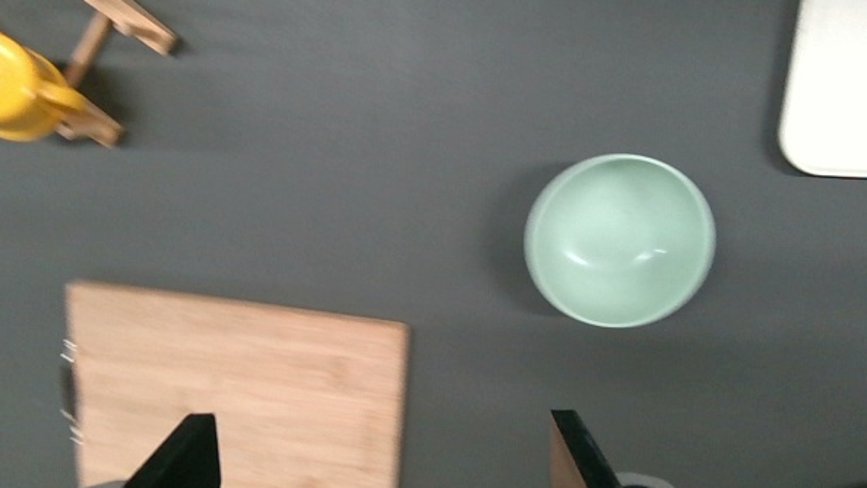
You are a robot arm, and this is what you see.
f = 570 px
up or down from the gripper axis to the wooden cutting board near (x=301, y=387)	down
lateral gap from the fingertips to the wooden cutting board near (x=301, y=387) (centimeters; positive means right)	-10.3
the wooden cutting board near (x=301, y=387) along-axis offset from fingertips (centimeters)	36.2
